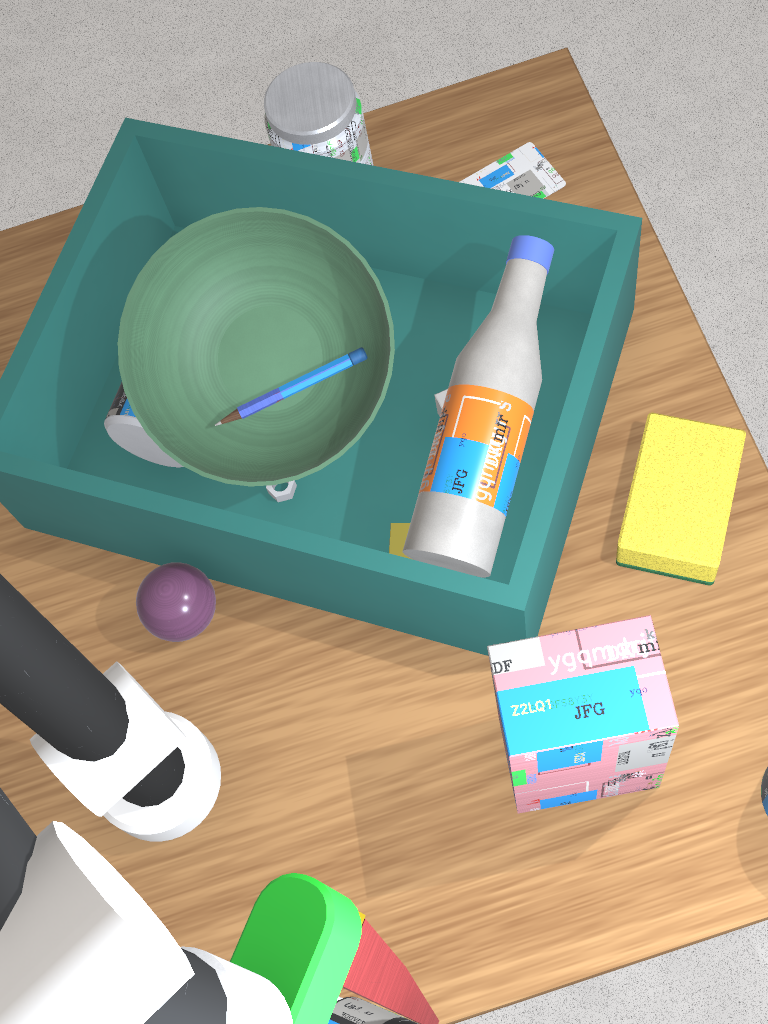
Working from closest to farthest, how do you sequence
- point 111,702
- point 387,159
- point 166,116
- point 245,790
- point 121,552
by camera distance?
point 111,702
point 245,790
point 121,552
point 387,159
point 166,116

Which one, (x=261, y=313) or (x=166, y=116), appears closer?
(x=261, y=313)

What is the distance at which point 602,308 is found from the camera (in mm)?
915

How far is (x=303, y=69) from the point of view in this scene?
1.046 meters

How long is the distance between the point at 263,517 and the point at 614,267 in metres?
0.314

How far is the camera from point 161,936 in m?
0.420

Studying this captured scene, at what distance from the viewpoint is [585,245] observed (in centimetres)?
96.7

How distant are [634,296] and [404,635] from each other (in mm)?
314

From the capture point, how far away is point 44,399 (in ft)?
3.247

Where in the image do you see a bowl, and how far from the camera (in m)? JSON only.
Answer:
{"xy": [251, 340], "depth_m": 0.995}

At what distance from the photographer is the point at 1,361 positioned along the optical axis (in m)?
1.101

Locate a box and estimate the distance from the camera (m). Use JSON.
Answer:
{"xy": [584, 713], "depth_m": 0.761}

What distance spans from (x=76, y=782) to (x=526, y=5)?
1.970 meters

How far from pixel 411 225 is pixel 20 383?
0.310 metres

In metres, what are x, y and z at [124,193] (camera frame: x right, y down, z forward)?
(-0.198, -0.243, 1.030)

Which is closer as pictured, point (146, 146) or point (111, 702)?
point (111, 702)

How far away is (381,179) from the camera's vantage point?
3.214 feet

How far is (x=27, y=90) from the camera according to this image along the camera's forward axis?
2.461 metres

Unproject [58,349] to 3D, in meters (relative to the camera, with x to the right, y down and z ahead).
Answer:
(-0.239, -0.119, 0.992)
